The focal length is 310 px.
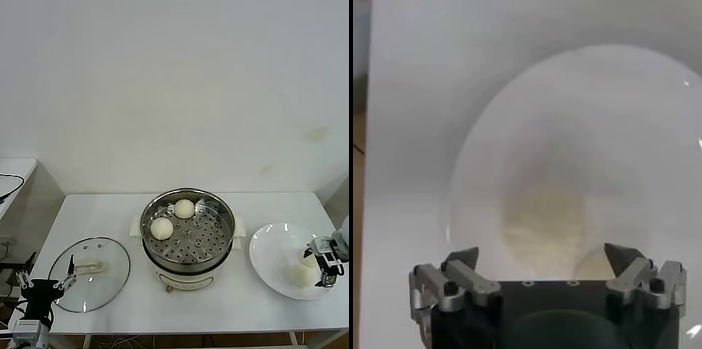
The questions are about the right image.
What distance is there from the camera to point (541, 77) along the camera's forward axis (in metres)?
0.281

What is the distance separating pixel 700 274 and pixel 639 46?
0.250 m

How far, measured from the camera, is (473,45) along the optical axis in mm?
291

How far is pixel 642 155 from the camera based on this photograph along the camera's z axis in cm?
31.8

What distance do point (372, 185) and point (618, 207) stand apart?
240mm

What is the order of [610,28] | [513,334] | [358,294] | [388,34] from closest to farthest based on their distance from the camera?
[513,334]
[388,34]
[610,28]
[358,294]

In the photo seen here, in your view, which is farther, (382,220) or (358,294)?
(358,294)

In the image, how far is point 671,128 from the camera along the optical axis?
1.041ft

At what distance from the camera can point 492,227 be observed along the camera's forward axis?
295 mm

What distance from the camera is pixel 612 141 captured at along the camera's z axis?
310mm

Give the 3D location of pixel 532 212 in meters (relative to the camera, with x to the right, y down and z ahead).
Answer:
(0.005, 0.037, 0.303)

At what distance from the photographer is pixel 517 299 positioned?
150 mm

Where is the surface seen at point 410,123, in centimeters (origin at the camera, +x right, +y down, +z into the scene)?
(-10.7, -4.6, 28.7)

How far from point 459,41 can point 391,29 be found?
0.198 ft

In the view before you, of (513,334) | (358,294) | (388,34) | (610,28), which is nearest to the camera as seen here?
(513,334)

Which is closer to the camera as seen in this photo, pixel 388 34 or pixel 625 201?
pixel 388 34

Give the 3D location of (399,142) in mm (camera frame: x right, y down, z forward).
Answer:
(-117, -29, 286)

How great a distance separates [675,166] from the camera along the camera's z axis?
0.324 metres

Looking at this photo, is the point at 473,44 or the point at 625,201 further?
the point at 625,201

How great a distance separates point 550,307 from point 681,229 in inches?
9.55

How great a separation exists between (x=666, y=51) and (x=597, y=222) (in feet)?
0.619

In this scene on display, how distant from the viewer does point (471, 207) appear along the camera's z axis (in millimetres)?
285

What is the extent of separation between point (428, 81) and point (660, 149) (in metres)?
0.237
